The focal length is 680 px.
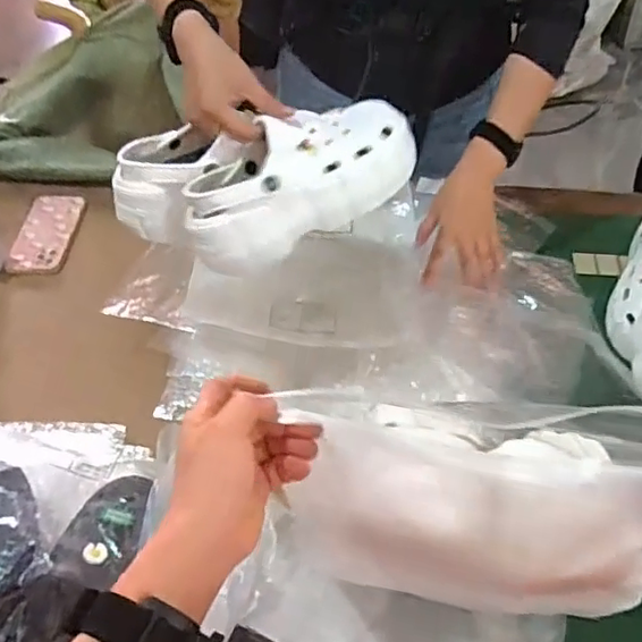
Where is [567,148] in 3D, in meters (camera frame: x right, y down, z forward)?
(0.819, -0.574, 2.270)

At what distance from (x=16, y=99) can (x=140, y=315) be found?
589 millimetres

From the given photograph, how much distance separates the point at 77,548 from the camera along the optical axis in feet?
2.015

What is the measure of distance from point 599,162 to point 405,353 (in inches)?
69.22

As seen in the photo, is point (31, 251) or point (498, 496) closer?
point (498, 496)

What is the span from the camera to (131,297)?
34.02 inches

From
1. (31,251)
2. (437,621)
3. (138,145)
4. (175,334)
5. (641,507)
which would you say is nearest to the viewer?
(641,507)

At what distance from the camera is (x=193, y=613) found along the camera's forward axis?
34.9cm

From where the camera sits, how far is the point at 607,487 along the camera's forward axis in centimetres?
40.9

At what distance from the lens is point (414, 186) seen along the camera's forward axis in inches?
39.91

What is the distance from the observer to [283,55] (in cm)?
103.9

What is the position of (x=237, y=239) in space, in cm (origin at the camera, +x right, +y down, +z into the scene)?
(-8.1, -7.9, 66.5)

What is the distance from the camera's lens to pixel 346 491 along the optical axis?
1.479 ft

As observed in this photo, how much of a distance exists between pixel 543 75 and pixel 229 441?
68.0 centimetres

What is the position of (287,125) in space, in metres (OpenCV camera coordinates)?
(-0.034, -0.199, 0.696)

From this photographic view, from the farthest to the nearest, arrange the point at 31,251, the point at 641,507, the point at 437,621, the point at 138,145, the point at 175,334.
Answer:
the point at 31,251 → the point at 175,334 → the point at 138,145 → the point at 437,621 → the point at 641,507

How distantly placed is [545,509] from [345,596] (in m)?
0.322

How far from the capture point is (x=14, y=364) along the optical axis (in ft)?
2.840

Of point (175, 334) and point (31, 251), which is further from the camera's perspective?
point (31, 251)

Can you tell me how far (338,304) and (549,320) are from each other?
27.0 cm

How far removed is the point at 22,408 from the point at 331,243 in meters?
0.453

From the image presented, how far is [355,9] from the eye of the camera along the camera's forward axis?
846 mm

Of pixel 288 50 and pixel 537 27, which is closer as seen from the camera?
pixel 537 27
